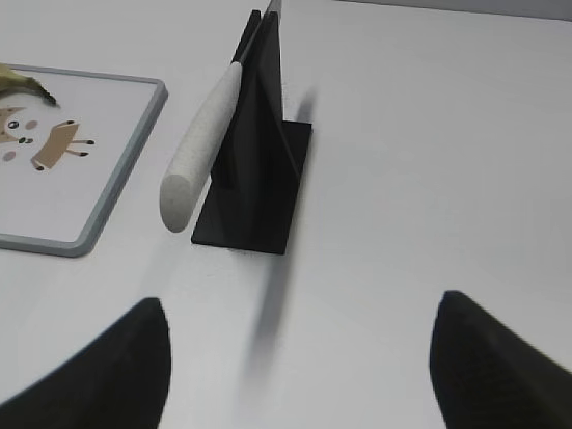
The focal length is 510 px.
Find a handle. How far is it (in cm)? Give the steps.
Position in the image: (200, 140)
Endpoints: (183, 137), (217, 152)
Apparent span = √((217 - 183)² + (152 - 137)²) = 37 px
Real span ≈ 2.1 cm
Depth = focal length × real span / apparent span = 510 × 2.1 / 37 = 28.9 cm
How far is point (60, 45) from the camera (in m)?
0.588
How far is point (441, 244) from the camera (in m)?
0.434
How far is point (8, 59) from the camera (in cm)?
57.1
